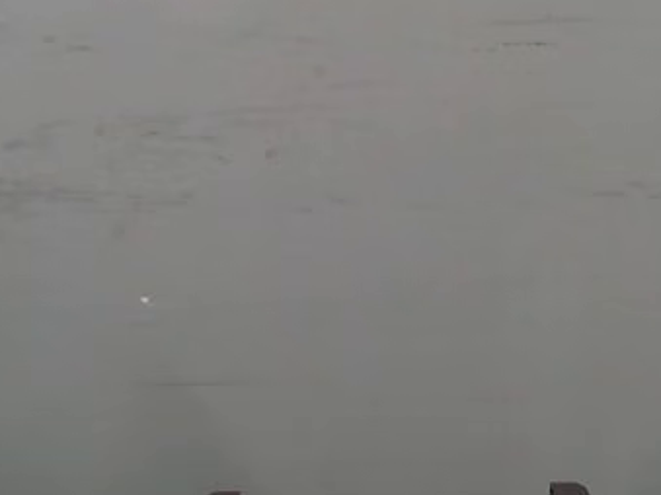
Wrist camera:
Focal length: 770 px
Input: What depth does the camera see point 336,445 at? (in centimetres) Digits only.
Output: 75.2
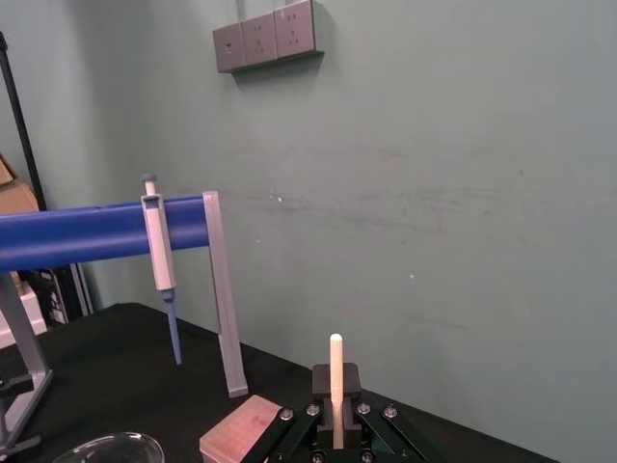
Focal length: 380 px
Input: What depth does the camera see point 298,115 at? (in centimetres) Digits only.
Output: 79.3
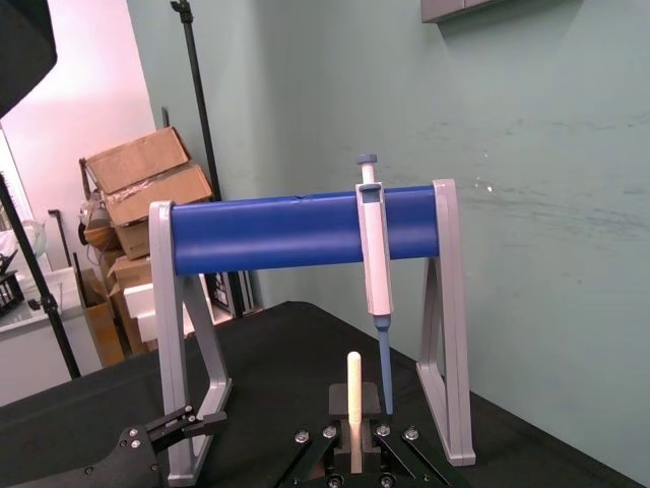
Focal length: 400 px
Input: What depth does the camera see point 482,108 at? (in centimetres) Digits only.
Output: 68.0
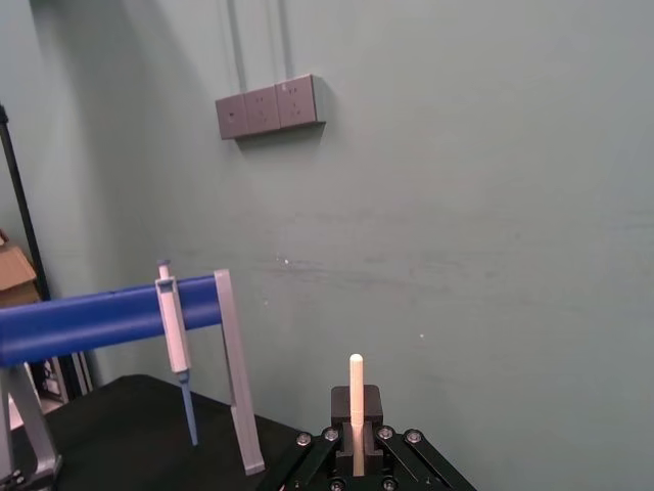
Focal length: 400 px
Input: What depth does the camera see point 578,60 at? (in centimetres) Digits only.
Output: 55.8
